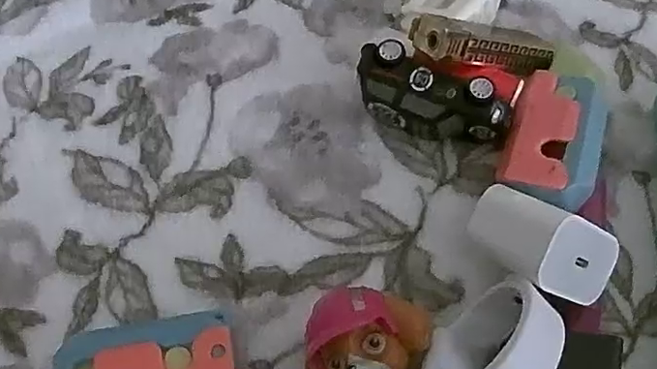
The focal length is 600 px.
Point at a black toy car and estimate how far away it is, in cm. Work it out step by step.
Pixel: (410, 92)
Opposite edges: (420, 137), (442, 66)
Size in the image = √((442 - 420)² + (137 - 66)²) = 74 px
Physical size ≈ 3.2 cm
Depth = focal length × physical size / size in the image = 600 × 3.2 / 74 = 25.9 cm
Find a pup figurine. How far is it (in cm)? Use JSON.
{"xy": [367, 342], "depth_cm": 19.1}
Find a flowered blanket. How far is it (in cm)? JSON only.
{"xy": [44, 92], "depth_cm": 31.2}
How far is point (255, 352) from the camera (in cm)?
22.5
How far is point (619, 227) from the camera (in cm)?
22.8
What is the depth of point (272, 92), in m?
0.289
